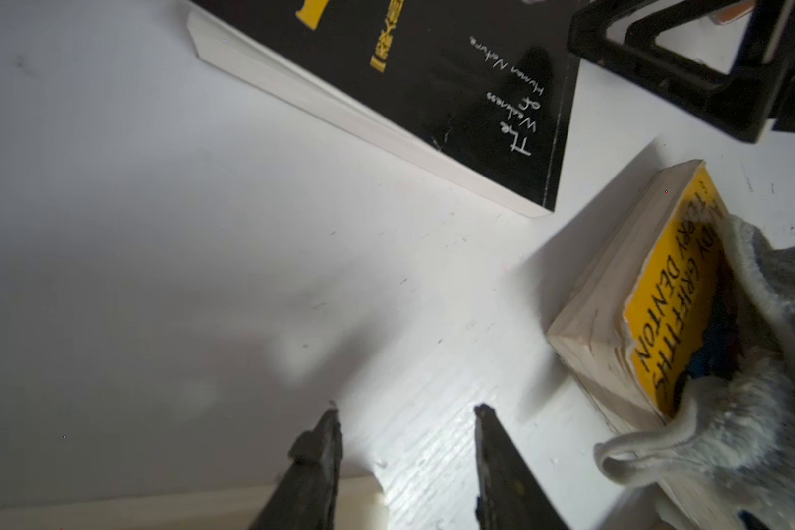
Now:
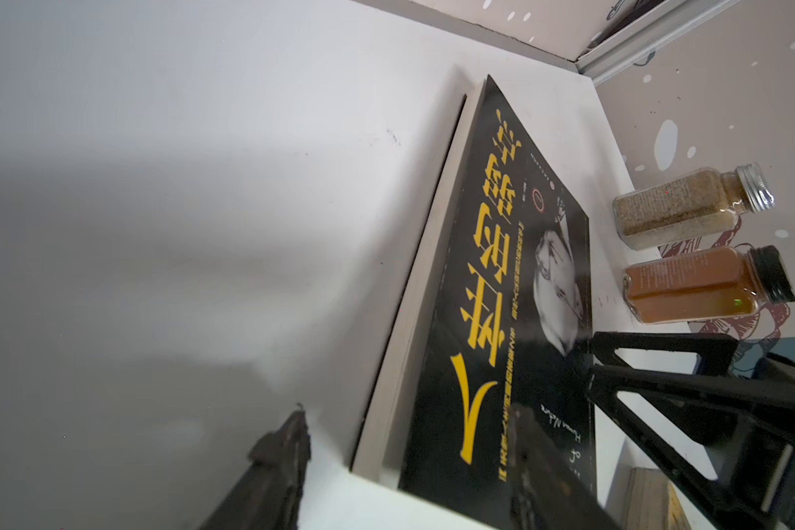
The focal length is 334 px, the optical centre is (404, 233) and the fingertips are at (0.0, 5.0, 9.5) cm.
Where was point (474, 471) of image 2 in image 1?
[322, 39]
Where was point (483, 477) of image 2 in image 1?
[344, 55]
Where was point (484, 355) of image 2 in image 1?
out of view
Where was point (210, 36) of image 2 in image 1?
out of view
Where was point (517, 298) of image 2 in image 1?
out of view
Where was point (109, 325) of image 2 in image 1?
out of view
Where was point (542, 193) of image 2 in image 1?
out of view
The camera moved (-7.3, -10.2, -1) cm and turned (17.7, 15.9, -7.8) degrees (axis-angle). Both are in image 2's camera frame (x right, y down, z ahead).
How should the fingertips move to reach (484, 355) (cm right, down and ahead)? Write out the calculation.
Same point in image 1: out of view, so can't triangulate
Depth by eye ≈ 14.1 cm
Right of the camera ≈ 3.4 cm
Down from the camera ≈ 4.8 cm
From the fingertips = (right, down, depth) − fingertips = (3.4, 4.8, 14.1) − (0.0, 5.0, 9.5) = (3.4, -0.2, 4.6) cm
Between the fingers? no
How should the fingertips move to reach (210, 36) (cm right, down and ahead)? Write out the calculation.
Same point in image 1: out of view, so can't triangulate
Depth by eye ≈ 12.4 cm
Right of the camera ≈ -7.2 cm
Down from the camera ≈ -6.9 cm
From the fingertips = (right, down, depth) − fingertips = (-7.2, -6.9, 12.4) − (0.0, 5.0, 9.5) = (-7.2, -11.9, 2.9) cm
Between the fingers? no
